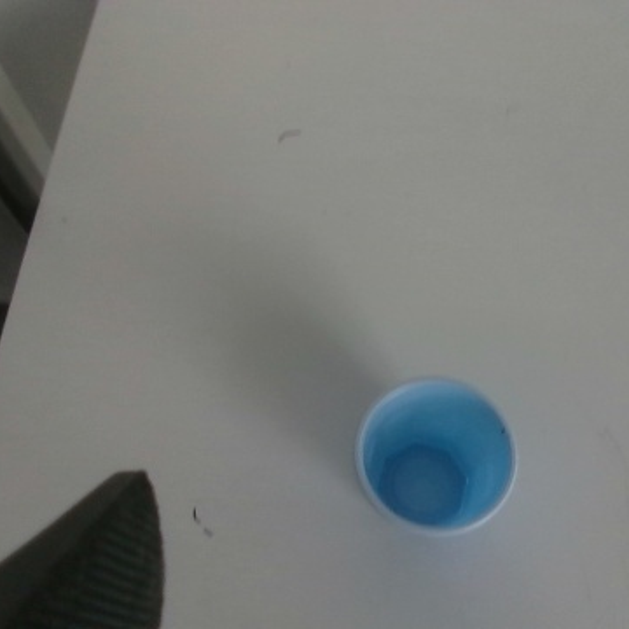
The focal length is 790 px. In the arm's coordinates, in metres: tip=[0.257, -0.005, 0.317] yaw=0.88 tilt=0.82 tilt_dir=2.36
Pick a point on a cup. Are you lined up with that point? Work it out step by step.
Cup: pixel (434, 456)
Going straight down, the gripper lands: below the picture
Gap right in the picture ~ 0.045 m
Gap up in the picture ~ 0.089 m
Picture right, in the arm's axes = (cos(yaw), sin(yaw)) = (cos(0.88), sin(0.88)) = (0.637, 0.771)
Picture up, in the arm's axes = (-sin(yaw), cos(yaw)) = (-0.771, 0.637)
Move = gap right * picture right + gap up * picture up = 0.045 * (0.637, 0.771) + 0.089 * (-0.771, 0.637) = (-0.040, 0.091) m
Target = tip + move = (0.257, -0.005) + (-0.040, 0.091) = (0.217, 0.086) m
Distance to move = sqrt((-0.040)**2 + 0.091**2) = 0.099 m
Lined up (within 0.02 m)? 0.099 >= 0.02, so no
